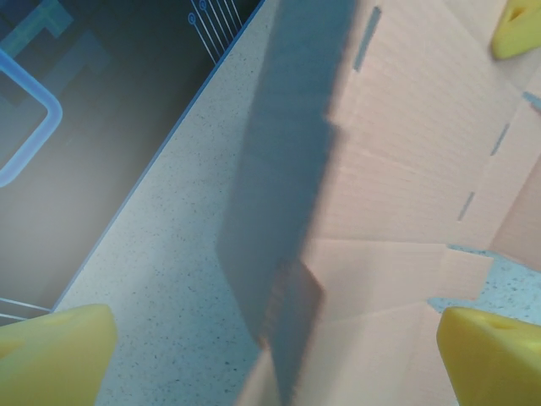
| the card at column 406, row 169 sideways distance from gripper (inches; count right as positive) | 2.3 |
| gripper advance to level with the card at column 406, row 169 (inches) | 2.7 |
